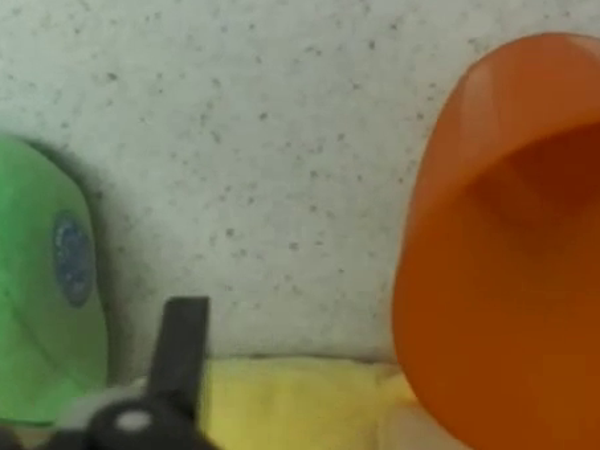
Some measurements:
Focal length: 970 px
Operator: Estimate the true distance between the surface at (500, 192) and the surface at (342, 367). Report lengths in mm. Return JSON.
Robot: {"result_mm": 68}
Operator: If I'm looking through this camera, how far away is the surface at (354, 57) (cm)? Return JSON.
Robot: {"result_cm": 23.3}
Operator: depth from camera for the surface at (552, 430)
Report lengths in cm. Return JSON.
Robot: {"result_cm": 19.1}
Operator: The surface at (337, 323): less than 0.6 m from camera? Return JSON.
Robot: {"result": true}
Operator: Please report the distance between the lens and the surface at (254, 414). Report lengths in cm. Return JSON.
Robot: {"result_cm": 24.8}
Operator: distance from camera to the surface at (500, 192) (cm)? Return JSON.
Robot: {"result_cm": 22.6}
